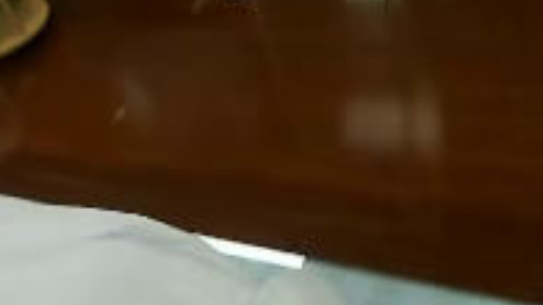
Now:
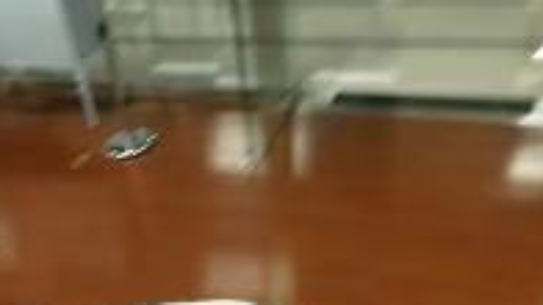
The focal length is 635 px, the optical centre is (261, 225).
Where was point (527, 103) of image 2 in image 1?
out of view
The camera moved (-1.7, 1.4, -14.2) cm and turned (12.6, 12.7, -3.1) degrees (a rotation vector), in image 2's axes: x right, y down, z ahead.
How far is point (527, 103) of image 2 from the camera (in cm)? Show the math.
Match in image 1: out of view, so can't triangulate
Depth ≈ 108.5 cm
